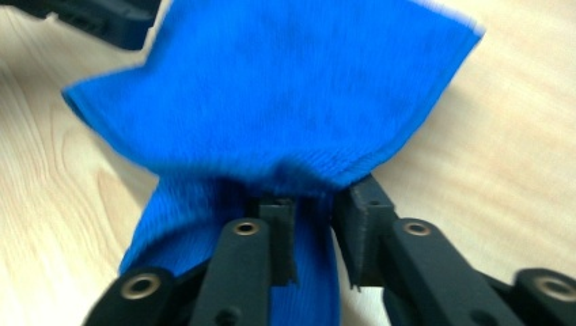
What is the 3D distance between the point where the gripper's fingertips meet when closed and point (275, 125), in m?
0.025

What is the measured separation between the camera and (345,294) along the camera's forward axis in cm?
10.8

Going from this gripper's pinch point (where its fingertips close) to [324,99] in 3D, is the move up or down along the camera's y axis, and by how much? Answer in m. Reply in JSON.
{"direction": "up", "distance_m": 0.032}

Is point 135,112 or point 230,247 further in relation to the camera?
point 135,112

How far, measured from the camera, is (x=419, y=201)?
132 millimetres

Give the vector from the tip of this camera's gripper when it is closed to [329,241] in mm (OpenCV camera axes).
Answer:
(5, 19, -16)

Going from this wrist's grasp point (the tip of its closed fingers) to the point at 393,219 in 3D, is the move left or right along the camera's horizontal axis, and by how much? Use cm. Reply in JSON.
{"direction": "right", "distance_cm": 1.7}

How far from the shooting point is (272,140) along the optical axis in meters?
0.109

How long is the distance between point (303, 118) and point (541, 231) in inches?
4.27

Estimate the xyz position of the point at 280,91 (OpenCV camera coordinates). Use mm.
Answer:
(-3, -31, 127)

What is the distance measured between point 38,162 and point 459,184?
22.3 cm

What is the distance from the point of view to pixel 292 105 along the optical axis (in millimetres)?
121

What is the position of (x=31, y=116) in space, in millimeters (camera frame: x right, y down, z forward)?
(-162, -30, 186)

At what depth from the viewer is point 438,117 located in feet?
0.506

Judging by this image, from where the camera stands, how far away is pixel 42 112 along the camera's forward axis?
18.7 centimetres

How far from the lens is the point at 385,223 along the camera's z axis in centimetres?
7.3

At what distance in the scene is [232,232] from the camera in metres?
0.068

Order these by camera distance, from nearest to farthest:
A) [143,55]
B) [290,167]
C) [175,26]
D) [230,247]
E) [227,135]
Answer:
[230,247] → [290,167] → [227,135] → [175,26] → [143,55]

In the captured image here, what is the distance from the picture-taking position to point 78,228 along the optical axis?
14.2 centimetres

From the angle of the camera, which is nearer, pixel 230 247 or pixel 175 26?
pixel 230 247

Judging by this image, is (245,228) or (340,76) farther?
(340,76)

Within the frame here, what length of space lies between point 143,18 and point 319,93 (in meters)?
0.100

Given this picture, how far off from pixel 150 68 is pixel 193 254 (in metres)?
0.098

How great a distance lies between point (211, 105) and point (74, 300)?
0.102 meters

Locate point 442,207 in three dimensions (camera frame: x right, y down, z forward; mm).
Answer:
(68, 20, 130)

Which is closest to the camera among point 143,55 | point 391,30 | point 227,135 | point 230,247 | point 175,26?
point 230,247

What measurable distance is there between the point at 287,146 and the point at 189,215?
4.1 centimetres
